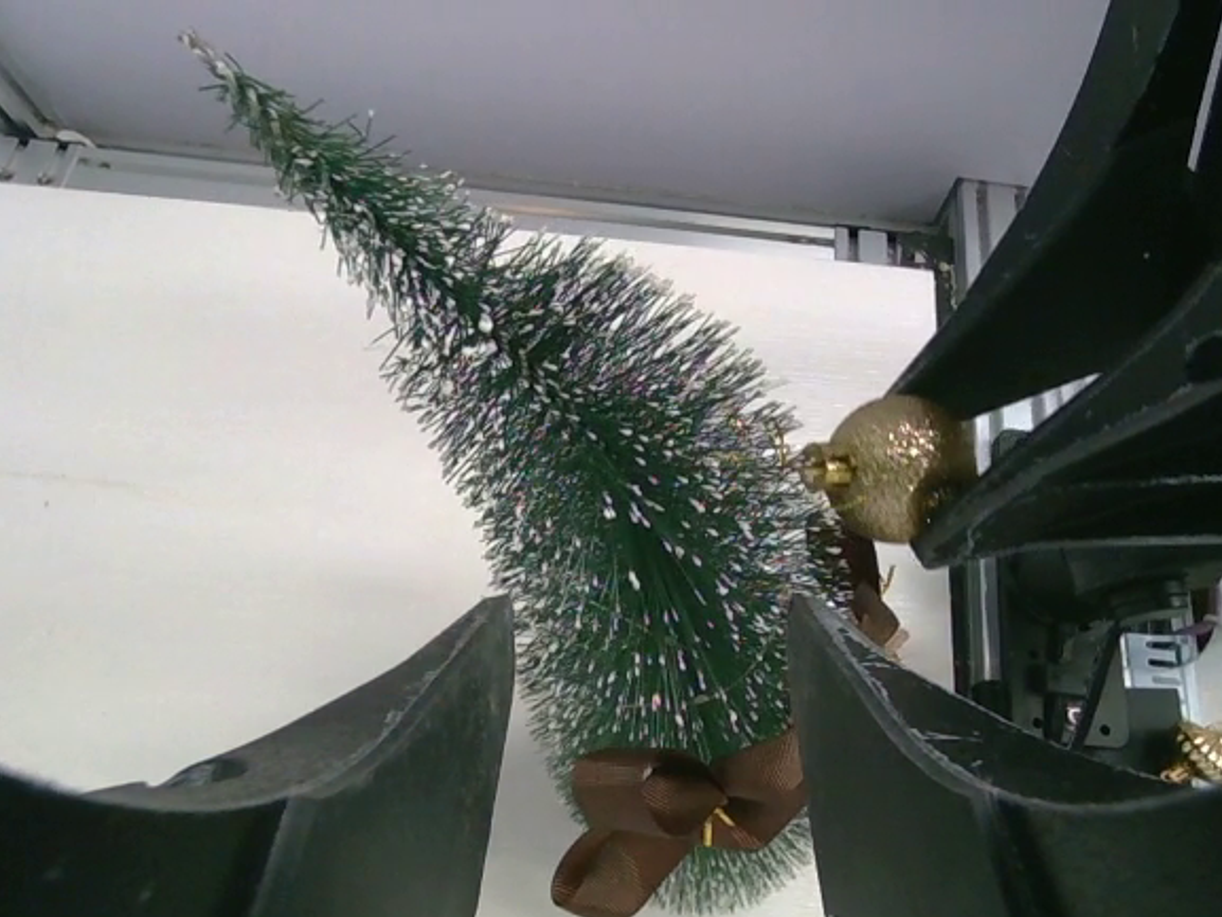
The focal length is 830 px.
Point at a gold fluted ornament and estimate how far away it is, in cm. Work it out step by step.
Pixel: (899, 456)
Edges: (839, 514), (942, 410)
Size in pixels = √((942 - 839)² + (514 - 410)²) = 146 px
Physical size ≈ 3.5 cm
Depth = focal length × physical size / size in pixels = 830 × 3.5 / 146 = 19.9 cm
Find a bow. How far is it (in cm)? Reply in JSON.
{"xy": [655, 803], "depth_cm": 19.8}
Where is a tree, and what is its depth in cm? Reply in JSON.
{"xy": [598, 418], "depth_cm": 16.7}
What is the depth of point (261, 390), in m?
0.541
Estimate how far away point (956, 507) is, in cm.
19.5
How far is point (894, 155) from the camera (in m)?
0.605
